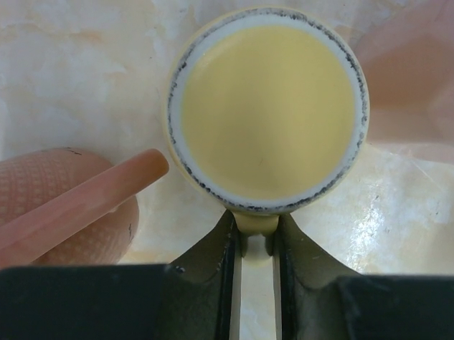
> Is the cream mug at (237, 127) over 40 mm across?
Yes
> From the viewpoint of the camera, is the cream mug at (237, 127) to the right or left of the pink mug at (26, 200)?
right
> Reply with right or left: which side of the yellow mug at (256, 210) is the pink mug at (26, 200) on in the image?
left
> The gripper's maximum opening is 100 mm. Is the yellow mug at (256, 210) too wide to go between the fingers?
No
